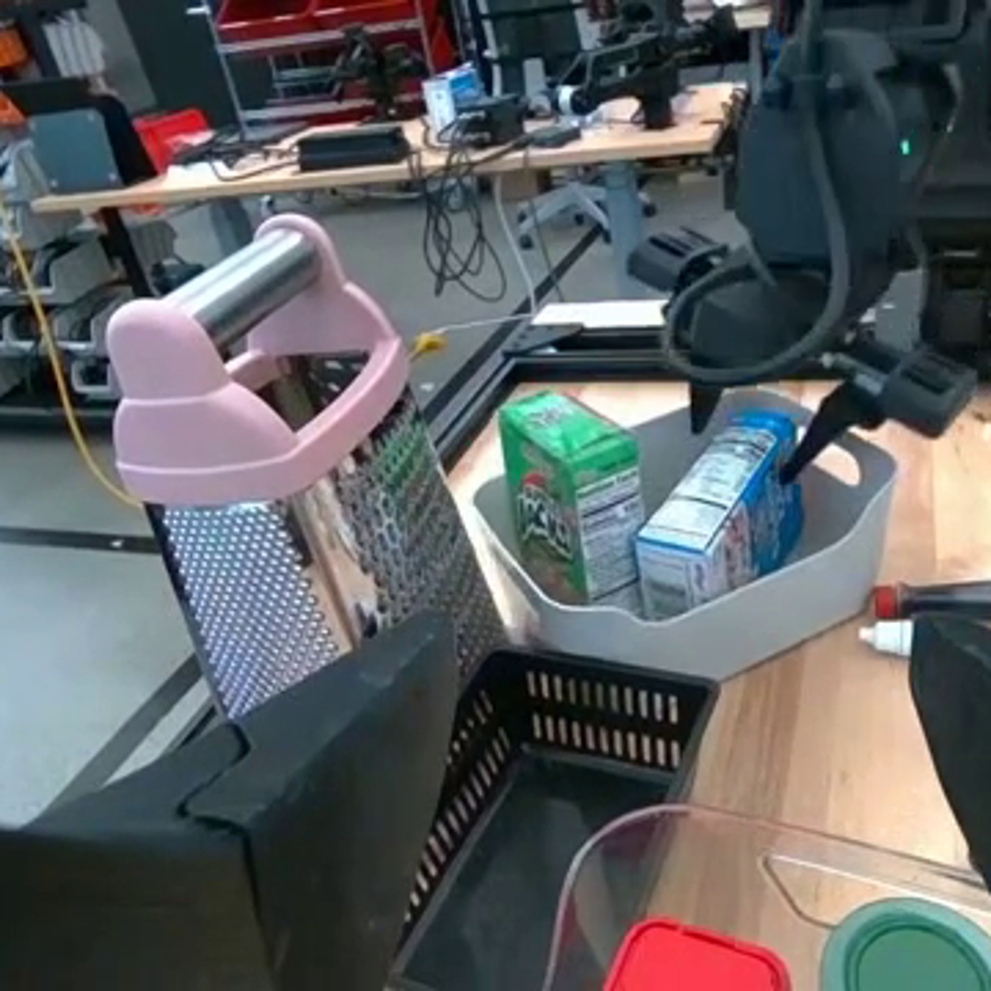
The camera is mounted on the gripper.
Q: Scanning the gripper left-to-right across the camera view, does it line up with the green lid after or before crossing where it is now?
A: After.
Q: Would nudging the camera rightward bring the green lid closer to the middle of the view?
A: Yes.
